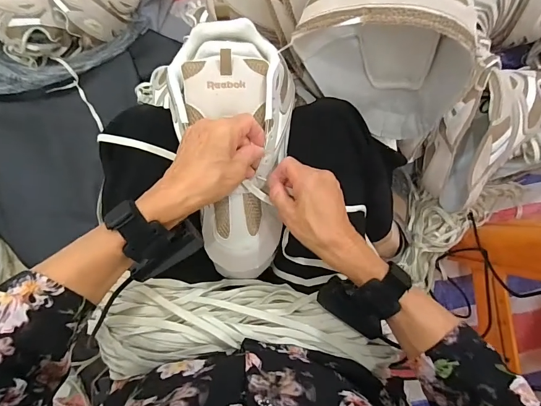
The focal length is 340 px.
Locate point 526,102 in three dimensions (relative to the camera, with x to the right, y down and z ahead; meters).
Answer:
(0.407, -0.160, 0.547)

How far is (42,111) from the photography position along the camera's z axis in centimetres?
67.4

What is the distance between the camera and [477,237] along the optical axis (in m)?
0.636

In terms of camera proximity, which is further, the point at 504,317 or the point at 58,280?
the point at 504,317

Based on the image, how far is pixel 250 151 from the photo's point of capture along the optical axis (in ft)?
1.106

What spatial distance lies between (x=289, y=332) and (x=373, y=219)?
0.774 feet

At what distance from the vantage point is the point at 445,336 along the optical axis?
0.966ft

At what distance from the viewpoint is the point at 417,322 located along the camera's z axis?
0.982ft

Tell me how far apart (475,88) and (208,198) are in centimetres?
52.4

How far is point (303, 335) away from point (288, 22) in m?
0.349

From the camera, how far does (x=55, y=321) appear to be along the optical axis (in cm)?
24.6

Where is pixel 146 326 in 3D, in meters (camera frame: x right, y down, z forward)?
(-0.131, 0.131, 0.365)

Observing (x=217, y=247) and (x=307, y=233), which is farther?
(x=217, y=247)

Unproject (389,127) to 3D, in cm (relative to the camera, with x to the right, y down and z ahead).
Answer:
(17.9, -11.3, 51.9)

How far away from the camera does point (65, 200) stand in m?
0.715

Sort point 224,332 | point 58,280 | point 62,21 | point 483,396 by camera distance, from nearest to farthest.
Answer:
point 58,280 → point 483,396 → point 224,332 → point 62,21

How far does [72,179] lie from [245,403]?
0.636 meters

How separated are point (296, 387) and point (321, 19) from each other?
32.5cm

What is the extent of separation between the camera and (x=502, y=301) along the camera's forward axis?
0.576 m

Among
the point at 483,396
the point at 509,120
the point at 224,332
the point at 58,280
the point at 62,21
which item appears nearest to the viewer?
the point at 58,280

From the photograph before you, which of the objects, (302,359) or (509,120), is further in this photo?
(509,120)

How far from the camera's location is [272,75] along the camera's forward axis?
0.345 metres

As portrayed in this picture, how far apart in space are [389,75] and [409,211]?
34.3 centimetres
